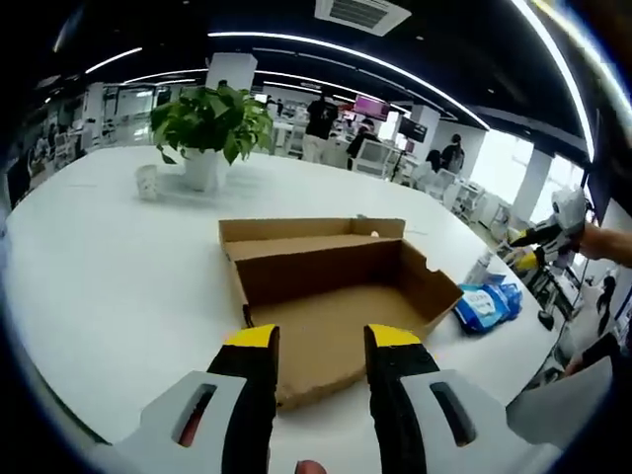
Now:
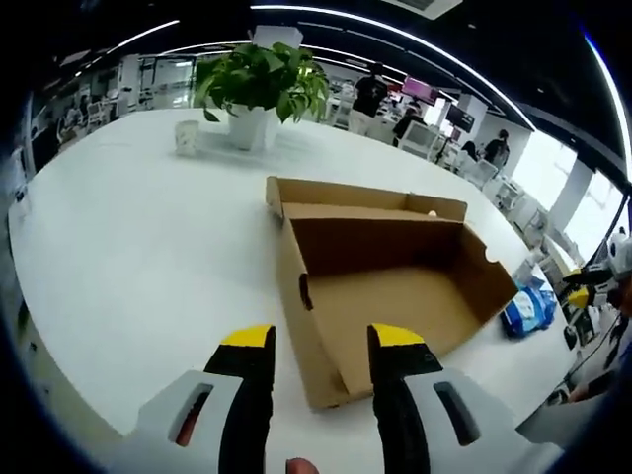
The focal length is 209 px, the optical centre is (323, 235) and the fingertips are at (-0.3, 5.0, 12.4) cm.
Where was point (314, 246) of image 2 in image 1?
[261, 279]
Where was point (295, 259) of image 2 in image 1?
[239, 294]
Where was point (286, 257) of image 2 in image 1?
[235, 291]
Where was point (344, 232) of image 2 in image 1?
[287, 265]
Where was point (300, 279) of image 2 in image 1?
[243, 310]
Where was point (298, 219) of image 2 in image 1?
[242, 260]
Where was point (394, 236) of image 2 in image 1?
[335, 262]
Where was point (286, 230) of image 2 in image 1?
[232, 270]
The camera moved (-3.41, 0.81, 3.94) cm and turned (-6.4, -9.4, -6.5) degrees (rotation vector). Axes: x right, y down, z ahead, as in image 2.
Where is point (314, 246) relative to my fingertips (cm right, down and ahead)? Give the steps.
Match in image 1: (261, 279)
Lens distortion: too large to triangulate
Estimated depth ≈ 22.5 cm
Right of the camera = (x - centre x) · depth / focal length = (314 - 323) · 22.5 / 209 = -1.0 cm
Down from the camera = (y - centre y) · depth / focal length = (246 - 235) · 22.5 / 209 = 1.2 cm
From the fingertips = (right, down, depth) - fingertips = (-1.0, 1.2, 22.5) - (-0.3, 5.0, 12.4) = (-0.7, -3.8, 10.1) cm
Between the fingers? no
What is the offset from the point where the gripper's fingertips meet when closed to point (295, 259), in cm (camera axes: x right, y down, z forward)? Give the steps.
Match in image 1: (239, 294)
Lens distortion: too large to triangulate
Estimated depth ≈ 15.6 cm
Right of the camera = (x - centre x) · depth / focal length = (295 - 323) · 15.6 / 209 = -2.1 cm
Down from the camera = (y - centre y) · depth / focal length = (259 - 235) · 15.6 / 209 = 1.8 cm
From the fingertips = (right, down, depth) - fingertips = (-2.1, 1.8, 15.6) - (-0.3, 5.0, 12.4) = (-1.8, -3.2, 3.2) cm
Between the fingers? no
